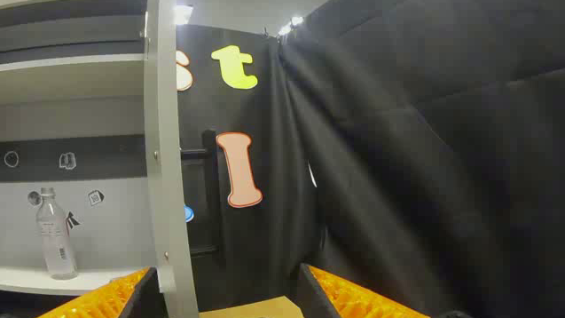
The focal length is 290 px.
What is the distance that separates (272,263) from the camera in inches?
40.78

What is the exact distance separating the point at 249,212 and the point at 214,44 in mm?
864

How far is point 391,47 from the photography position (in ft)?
2.77

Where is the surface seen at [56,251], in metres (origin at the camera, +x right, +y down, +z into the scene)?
(-0.497, 0.251, 0.455)

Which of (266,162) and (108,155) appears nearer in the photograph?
(108,155)

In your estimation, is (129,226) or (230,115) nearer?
(129,226)

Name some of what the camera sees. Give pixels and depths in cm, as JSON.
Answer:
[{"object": "bottle", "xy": [56, 234], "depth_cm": 46.0}]

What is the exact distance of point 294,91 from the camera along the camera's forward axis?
1268mm

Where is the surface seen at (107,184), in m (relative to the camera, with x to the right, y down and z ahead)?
(-0.483, 0.085, 0.677)

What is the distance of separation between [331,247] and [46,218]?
977 millimetres

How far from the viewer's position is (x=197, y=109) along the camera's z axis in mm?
994

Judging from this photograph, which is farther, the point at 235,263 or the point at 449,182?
the point at 235,263

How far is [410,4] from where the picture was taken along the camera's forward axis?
2.475 feet

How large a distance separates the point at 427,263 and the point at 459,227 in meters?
0.15

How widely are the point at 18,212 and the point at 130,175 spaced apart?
376mm

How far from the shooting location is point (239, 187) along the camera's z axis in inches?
39.07

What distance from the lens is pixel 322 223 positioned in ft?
3.66

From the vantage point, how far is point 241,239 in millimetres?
977
